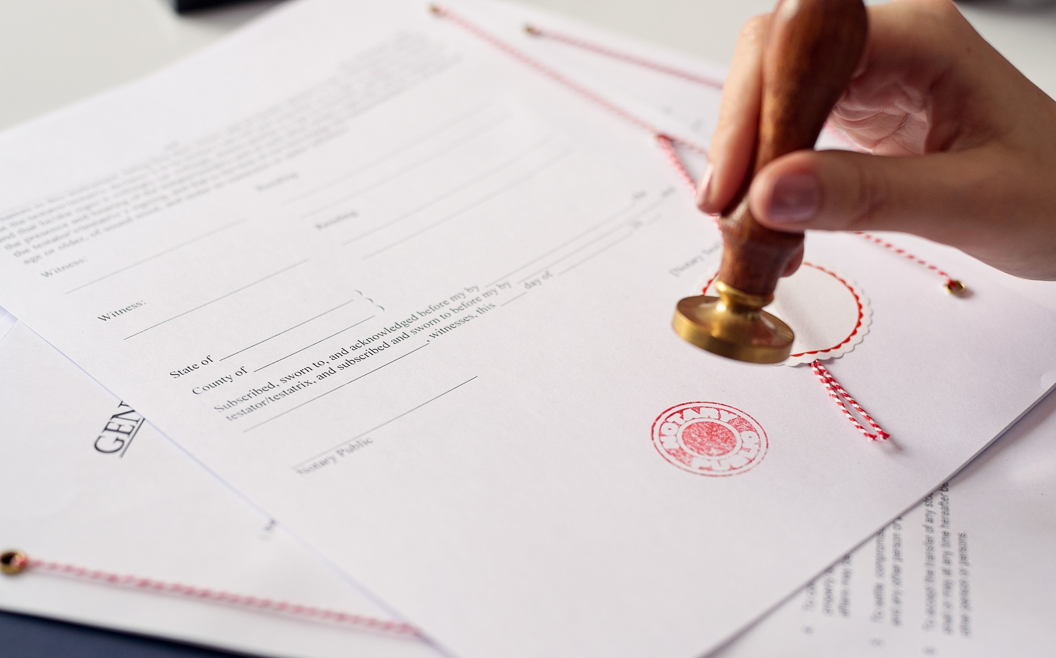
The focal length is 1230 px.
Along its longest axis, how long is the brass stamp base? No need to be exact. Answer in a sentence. End to end, the brass stamp base spans about 3cm.
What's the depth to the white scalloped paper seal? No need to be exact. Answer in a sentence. In camera coordinates, the white scalloped paper seal has a depth of 39cm.
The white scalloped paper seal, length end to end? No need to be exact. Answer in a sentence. In the real world, the longest dimension of the white scalloped paper seal is about 5cm.
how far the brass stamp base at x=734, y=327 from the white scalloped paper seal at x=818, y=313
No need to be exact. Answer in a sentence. The estimated distance from the white scalloped paper seal at x=818, y=313 to the brass stamp base at x=734, y=327 is 8cm.
